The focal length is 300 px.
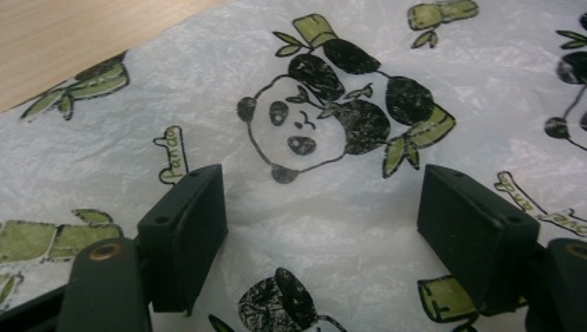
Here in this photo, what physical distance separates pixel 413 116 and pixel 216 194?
0.287 ft

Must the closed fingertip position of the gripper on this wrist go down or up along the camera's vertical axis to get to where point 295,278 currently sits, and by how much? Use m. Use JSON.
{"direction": "down", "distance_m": 0.027}

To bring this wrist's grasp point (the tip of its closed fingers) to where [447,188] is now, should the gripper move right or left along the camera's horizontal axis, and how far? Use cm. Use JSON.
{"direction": "right", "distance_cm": 3.3}

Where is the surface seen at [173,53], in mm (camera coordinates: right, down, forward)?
(-57, -54, 142)

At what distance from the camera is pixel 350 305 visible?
0.088 m

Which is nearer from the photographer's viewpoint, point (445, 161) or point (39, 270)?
point (39, 270)

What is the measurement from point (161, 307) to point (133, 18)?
0.154 m

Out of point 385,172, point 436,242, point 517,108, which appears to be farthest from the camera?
point 517,108

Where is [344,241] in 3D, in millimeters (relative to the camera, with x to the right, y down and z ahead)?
(16, 24, 96)

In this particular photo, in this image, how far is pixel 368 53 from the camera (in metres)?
0.150

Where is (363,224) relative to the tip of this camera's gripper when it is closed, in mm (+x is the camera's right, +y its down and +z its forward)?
(13, 12, -15)

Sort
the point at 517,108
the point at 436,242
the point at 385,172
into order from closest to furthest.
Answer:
1. the point at 436,242
2. the point at 385,172
3. the point at 517,108

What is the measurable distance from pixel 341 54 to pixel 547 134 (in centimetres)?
9.4

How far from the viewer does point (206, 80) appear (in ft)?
0.437

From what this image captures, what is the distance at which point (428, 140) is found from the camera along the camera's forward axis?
0.120 metres

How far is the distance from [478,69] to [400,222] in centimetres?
9.7

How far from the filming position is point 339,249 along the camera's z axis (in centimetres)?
9.4

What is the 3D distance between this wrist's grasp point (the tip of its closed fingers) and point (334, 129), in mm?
25

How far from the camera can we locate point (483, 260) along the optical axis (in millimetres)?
72

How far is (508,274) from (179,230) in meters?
0.077

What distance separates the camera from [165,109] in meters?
0.124

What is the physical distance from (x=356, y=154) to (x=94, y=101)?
0.110 metres

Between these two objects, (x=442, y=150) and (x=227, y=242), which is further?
(x=442, y=150)

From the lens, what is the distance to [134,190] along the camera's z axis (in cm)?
10.3

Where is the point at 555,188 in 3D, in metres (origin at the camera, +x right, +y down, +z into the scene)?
(0.094, 0.008, 0.107)

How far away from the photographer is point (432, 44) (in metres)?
0.155
